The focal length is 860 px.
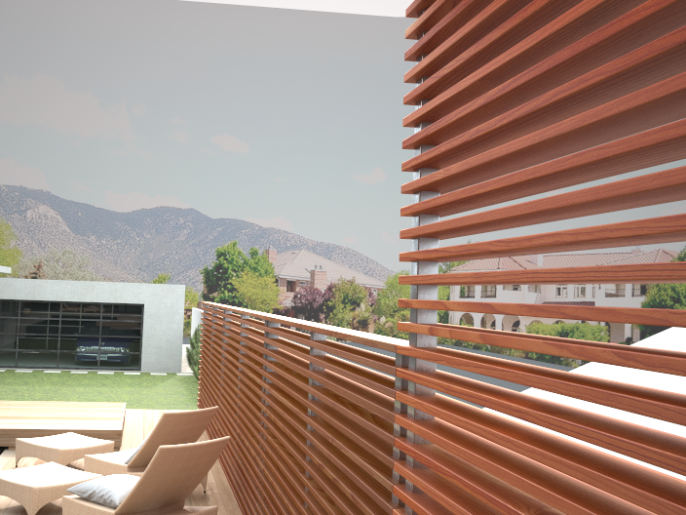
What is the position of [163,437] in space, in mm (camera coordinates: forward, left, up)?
(7851, 1644, -1641)

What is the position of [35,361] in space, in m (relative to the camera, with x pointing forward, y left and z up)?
(26.40, 9.56, -3.23)

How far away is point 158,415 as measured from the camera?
13.0 m

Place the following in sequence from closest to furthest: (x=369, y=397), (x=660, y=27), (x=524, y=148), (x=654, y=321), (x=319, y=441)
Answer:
(x=654, y=321)
(x=660, y=27)
(x=524, y=148)
(x=369, y=397)
(x=319, y=441)

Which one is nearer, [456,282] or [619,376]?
[456,282]

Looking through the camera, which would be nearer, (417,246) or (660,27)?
(660,27)

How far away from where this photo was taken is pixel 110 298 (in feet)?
88.1

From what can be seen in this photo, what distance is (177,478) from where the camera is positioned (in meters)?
6.37

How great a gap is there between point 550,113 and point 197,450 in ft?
15.5

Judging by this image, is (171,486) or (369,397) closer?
(369,397)

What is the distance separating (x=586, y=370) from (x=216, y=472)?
832cm

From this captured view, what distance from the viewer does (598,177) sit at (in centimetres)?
212

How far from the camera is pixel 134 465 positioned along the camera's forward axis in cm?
793

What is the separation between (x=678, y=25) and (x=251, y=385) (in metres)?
5.92

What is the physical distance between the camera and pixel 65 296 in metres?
26.5

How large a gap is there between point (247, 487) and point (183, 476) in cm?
103

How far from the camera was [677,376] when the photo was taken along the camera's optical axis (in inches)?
522

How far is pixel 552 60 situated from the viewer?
209cm

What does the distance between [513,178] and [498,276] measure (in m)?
0.27

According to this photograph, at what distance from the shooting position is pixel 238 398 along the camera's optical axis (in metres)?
8.42

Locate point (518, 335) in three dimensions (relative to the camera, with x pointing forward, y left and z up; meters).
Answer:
(2.38, -0.48, -0.21)

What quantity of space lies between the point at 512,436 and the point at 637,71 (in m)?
0.98

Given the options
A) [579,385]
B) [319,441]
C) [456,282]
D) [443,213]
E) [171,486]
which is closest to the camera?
[579,385]
